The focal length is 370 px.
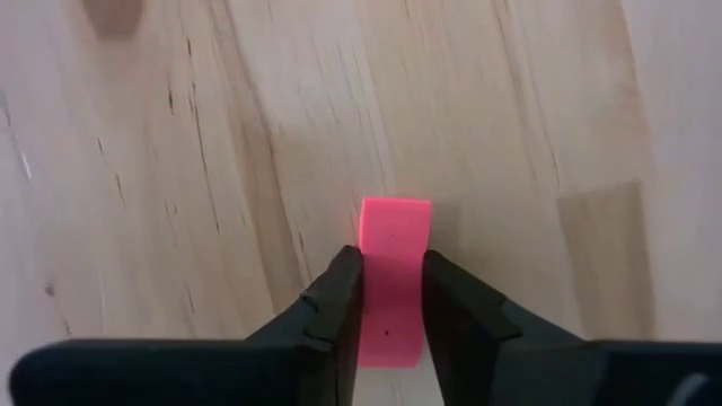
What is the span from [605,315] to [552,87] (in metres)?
0.08

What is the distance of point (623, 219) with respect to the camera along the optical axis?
0.402 ft

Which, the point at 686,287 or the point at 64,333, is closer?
the point at 64,333

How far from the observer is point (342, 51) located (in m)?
0.11

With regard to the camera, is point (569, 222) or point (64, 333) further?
point (569, 222)

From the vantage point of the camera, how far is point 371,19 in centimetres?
11.0

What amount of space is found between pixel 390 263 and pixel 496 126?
0.06 meters

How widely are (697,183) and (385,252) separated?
11.7cm

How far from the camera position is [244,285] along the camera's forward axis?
10.6cm

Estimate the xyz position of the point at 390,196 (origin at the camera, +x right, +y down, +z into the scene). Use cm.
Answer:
(0.8, -0.3, 11.2)

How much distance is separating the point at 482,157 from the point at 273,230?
0.224 feet

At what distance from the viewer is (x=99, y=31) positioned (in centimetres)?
10.0

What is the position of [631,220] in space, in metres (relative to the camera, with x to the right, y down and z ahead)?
(0.091, 0.005, 0.123)

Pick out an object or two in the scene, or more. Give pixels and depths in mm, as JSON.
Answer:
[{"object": "pink eraser", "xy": [394, 254], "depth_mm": 95}]

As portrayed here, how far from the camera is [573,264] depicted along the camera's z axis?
12.0 centimetres

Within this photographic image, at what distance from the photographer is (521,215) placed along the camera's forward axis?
0.386ft

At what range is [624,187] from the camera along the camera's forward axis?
0.401 feet
